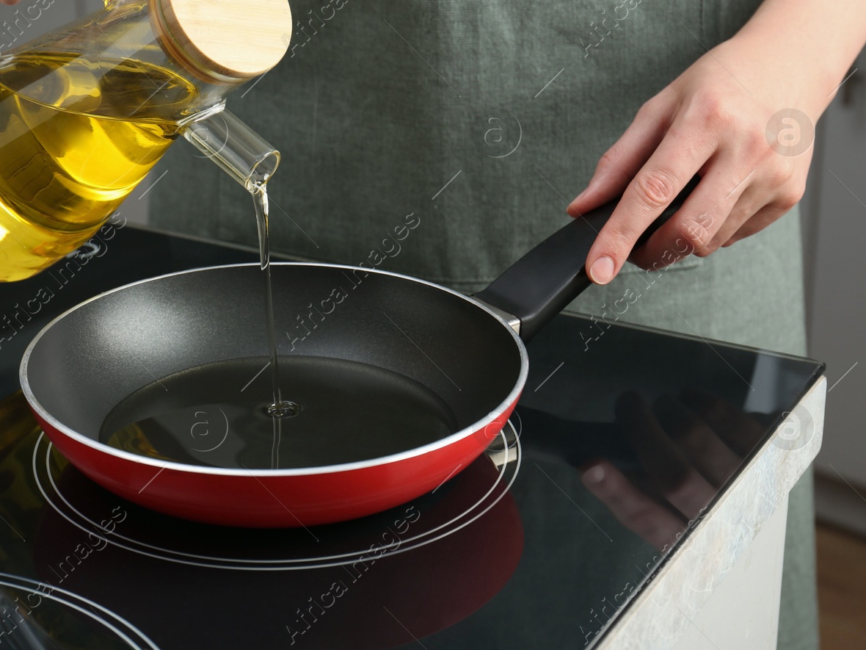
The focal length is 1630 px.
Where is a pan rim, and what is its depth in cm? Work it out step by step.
Location: (279, 472)
Endpoints: (26, 395), (526, 377)
Apparent size = √((526 − 26)² + (395 − 377)²) = 500 px
Physical size ≈ 21.4 cm
Distance from the camera = focal length × physical size / apparent size = 1630 × 21.4 / 500 = 69.8 cm
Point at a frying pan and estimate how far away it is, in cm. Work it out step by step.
Location: (349, 330)
Endpoints: (34, 410), (682, 199)
Apparent size = √((682 − 34)² + (410 − 199)²) = 681 px
Physical size ≈ 34.2 cm
Distance from the camera = focal length × physical size / apparent size = 1630 × 34.2 / 681 = 81.9 cm
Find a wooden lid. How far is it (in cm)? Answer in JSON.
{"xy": [221, 9], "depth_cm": 66.9}
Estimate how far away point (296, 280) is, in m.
0.88
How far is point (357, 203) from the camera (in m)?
1.11
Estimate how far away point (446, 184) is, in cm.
106.4
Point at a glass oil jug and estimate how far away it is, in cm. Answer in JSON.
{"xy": [87, 106], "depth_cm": 73.4}
